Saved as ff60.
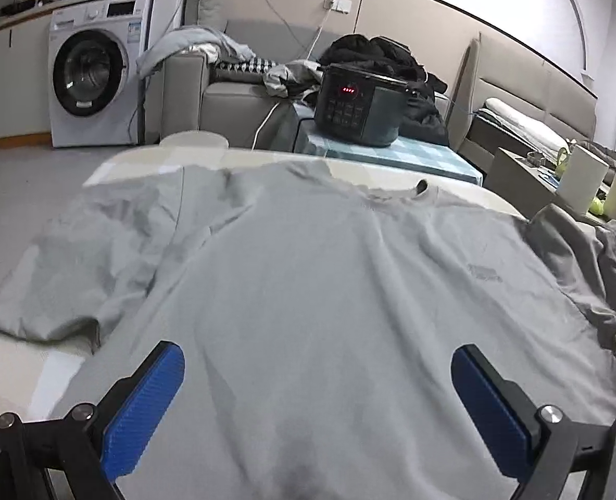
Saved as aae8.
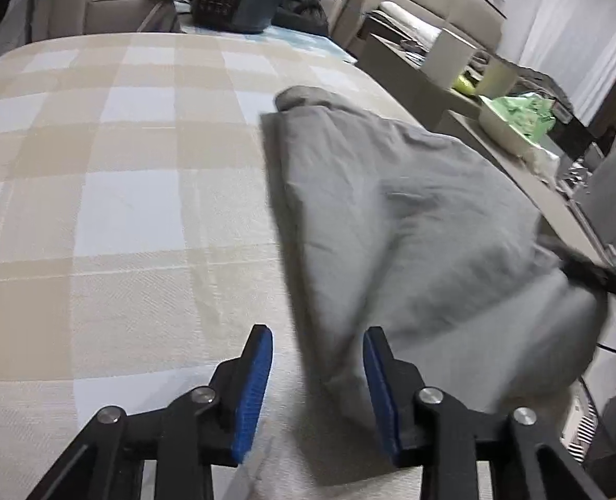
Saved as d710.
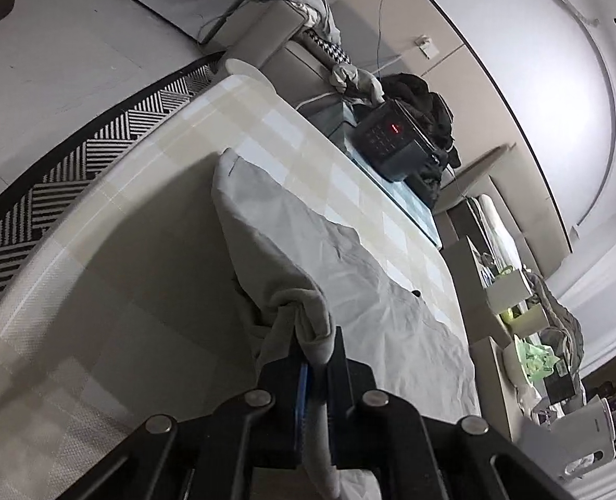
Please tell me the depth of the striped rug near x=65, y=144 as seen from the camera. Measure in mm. 742
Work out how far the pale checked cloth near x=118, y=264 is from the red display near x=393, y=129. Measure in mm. 1152
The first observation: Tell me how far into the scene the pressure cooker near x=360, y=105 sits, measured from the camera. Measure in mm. 1023
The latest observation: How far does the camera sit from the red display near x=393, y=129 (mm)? 1152
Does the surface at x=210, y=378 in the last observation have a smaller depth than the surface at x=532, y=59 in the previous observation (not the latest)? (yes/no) Yes.
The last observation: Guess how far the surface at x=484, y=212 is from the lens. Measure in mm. 2732
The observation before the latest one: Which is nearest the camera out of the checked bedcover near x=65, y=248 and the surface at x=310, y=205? checked bedcover near x=65, y=248
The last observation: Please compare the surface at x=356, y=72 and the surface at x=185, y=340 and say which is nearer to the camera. surface at x=185, y=340
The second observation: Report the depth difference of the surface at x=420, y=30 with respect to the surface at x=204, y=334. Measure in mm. 1937
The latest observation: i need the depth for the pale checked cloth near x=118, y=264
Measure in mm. 220
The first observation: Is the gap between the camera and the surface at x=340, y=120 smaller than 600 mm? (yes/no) No.
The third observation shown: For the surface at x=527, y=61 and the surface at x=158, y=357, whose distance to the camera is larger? surface at x=527, y=61
